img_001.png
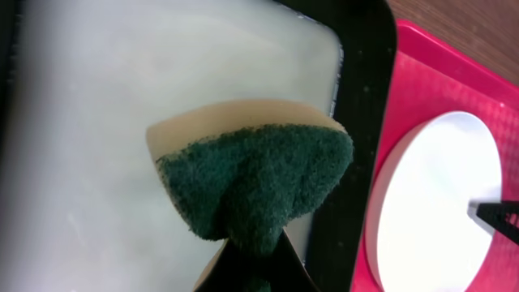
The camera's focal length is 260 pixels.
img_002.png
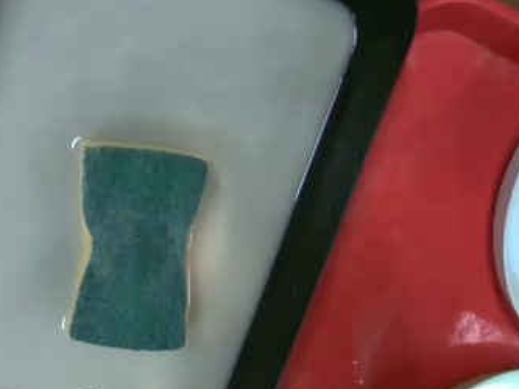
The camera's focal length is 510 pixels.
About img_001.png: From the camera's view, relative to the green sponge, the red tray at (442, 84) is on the right.
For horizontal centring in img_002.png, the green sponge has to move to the right.
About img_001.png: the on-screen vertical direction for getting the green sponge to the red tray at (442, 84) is up
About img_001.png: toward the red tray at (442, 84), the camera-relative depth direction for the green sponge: farther
